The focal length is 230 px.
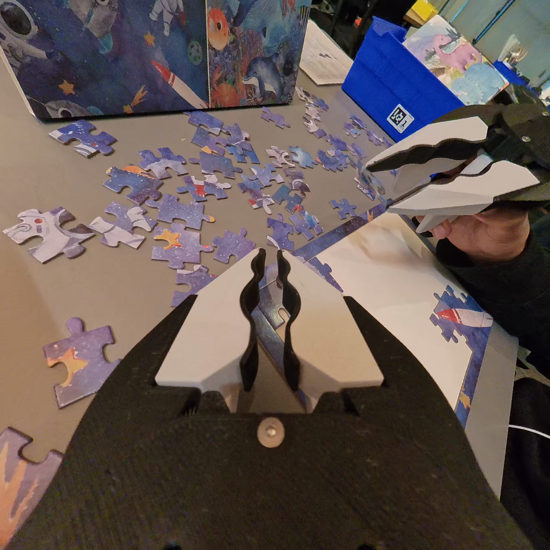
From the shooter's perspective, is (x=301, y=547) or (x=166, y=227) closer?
(x=301, y=547)

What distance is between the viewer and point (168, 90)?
0.212 m

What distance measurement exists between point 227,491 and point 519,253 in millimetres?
351

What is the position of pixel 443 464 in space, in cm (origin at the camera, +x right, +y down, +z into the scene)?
(3.6, 4.0, 4.9)

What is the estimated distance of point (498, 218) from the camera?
0.193 meters

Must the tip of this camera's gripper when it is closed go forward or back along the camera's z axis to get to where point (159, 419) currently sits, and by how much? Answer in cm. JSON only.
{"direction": "back", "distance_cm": 9.7}

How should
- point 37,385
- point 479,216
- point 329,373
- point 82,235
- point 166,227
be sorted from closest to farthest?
1. point 329,373
2. point 37,385
3. point 82,235
4. point 166,227
5. point 479,216

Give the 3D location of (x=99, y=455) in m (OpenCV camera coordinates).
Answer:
(-0.038, 0.039, 0.050)

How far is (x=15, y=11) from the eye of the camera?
132mm

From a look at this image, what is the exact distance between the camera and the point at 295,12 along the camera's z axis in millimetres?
263

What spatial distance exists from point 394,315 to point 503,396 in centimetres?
15.3

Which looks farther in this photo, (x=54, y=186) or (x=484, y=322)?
(x=484, y=322)

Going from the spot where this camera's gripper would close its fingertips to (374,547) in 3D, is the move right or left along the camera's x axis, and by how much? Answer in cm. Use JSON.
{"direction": "right", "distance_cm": 1.6}

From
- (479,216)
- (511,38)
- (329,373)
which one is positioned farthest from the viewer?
(511,38)

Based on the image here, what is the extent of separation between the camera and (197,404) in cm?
6.1

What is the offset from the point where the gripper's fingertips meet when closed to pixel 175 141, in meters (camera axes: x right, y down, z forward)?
(-0.092, -0.109, 0.060)

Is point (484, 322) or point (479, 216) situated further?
point (484, 322)

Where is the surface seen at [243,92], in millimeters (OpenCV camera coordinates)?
(-37, -214, 271)

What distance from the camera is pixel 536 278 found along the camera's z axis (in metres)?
0.260

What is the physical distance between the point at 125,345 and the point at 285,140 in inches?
11.18

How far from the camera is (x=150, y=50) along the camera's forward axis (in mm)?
187

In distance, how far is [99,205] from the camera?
158mm

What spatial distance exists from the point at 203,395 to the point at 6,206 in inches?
6.73

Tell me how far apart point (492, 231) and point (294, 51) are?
30.9cm

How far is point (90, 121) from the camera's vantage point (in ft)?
0.603

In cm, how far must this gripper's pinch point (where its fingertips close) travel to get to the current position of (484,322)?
31.6

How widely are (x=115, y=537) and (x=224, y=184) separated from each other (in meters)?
0.218
